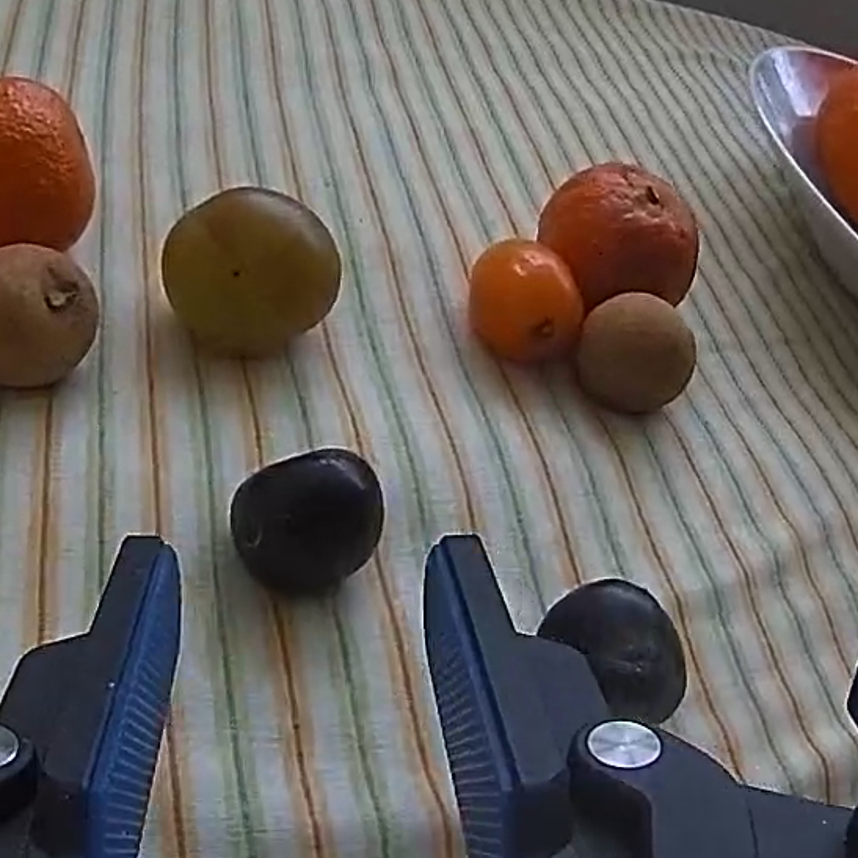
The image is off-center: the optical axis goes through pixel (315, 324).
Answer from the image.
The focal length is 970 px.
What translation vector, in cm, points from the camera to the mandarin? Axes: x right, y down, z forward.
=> (-5.5, -2.9, 17.2)
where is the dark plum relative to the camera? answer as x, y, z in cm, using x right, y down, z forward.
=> (0.0, 3.0, 14.2)
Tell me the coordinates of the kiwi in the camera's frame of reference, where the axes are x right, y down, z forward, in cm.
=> (6.9, 0.7, 19.2)
